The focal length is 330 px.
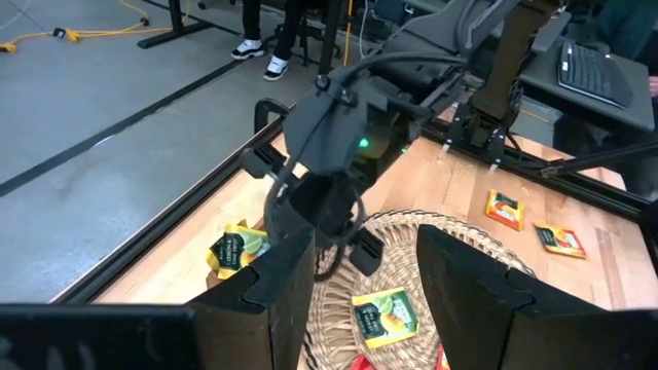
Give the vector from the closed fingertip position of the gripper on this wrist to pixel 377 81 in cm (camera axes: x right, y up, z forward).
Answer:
(2.8, 10.8, 16.8)

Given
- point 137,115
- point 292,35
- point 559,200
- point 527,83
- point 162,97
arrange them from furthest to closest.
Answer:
point 292,35
point 162,97
point 137,115
point 527,83
point 559,200

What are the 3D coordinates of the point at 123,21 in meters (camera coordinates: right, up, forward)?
(-1.679, 1.348, 2.657)

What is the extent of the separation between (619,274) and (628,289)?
1.01 inches

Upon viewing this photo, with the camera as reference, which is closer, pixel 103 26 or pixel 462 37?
pixel 462 37

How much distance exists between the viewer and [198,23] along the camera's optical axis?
9.248ft

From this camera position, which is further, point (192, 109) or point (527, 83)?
point (192, 109)

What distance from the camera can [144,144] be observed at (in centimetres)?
172.0

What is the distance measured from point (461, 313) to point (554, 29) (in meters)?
1.326

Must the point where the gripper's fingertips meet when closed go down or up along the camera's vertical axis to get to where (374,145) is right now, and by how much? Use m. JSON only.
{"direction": "up", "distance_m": 0.053}

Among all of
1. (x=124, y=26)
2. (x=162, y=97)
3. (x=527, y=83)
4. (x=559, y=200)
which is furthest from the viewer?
(x=124, y=26)

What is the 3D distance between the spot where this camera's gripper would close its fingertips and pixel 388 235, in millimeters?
413

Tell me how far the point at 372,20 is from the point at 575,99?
1.984 metres

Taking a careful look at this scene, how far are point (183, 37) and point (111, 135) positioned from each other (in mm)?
1313

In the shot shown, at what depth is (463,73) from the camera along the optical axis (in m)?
0.288

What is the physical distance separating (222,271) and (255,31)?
101.72 inches

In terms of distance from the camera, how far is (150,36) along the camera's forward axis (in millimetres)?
2540

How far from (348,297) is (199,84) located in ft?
7.069

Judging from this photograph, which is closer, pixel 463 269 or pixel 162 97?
pixel 463 269

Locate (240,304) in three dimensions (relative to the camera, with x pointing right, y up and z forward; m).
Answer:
(-0.017, -0.021, 0.061)

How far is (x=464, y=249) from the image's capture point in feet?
0.283

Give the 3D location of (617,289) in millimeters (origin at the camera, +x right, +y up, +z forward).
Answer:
(451, -160, 521)

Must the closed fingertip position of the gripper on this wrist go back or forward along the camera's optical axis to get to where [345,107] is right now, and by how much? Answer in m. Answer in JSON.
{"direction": "forward", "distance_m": 0.130}

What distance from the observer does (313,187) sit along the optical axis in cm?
28.6

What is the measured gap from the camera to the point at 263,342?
63mm

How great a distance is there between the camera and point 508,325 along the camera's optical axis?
0.197 ft

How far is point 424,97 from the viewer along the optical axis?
27.9 centimetres
